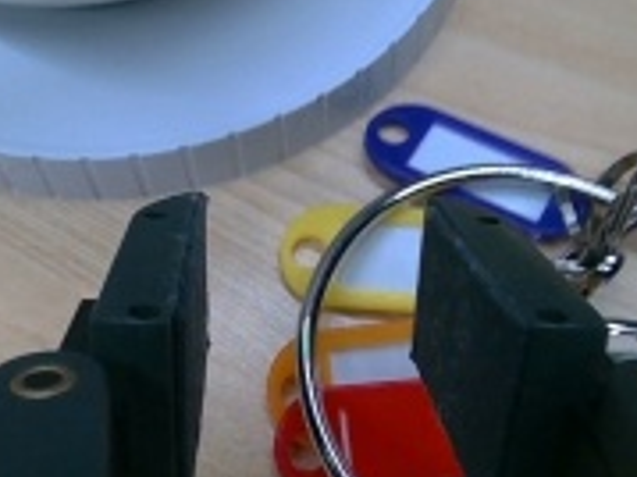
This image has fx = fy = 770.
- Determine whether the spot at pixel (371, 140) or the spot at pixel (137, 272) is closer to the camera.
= spot at pixel (137, 272)
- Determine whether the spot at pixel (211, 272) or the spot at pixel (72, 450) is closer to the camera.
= spot at pixel (72, 450)
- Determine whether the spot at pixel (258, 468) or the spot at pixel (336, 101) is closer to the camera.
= spot at pixel (258, 468)
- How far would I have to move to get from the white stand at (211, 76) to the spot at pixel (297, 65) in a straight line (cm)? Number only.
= 1.8
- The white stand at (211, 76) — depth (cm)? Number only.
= 16.2
